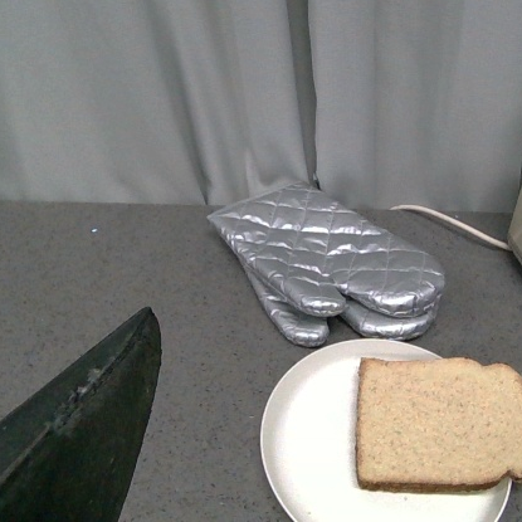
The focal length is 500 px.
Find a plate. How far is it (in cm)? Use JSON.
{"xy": [310, 414], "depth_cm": 41.3}
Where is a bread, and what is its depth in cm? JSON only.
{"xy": [444, 424], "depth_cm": 38.8}
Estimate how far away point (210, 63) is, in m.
0.590
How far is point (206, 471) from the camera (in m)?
0.368
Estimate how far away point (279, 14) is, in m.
0.544
